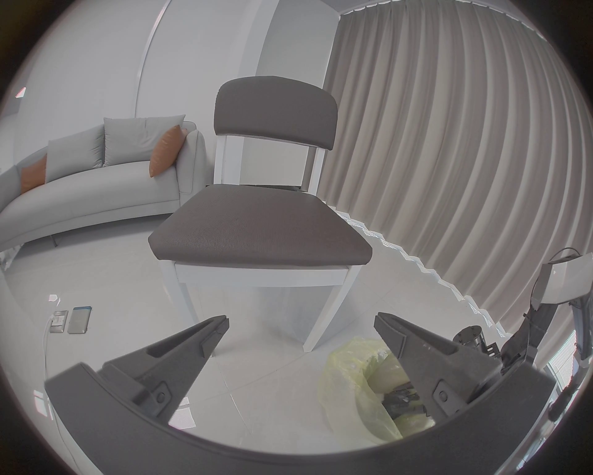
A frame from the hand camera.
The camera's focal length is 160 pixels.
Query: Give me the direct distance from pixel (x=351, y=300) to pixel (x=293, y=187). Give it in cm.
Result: 183
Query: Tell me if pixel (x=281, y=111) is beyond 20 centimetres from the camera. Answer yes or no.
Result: Yes
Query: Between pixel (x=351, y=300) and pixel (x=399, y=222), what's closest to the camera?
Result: pixel (x=351, y=300)
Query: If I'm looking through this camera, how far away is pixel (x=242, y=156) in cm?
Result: 161
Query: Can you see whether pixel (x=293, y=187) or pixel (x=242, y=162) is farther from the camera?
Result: pixel (x=293, y=187)
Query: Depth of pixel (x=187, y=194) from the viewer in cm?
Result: 85
